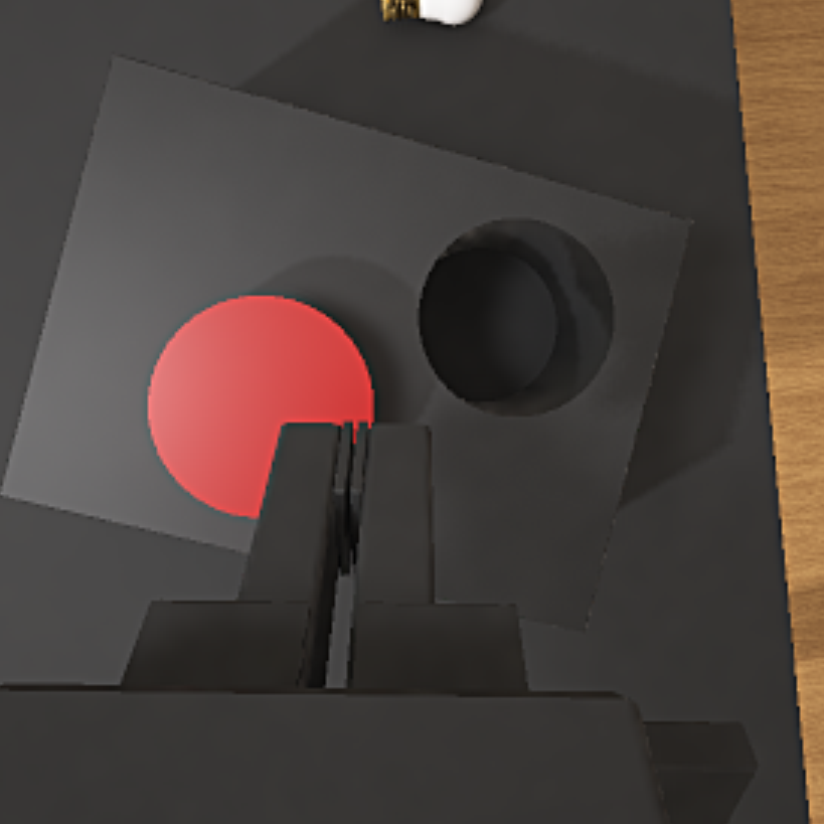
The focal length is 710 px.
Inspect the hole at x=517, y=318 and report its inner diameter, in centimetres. 5.3
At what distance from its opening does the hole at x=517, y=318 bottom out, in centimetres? 5.5
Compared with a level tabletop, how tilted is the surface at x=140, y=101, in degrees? 0
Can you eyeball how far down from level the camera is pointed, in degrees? 83
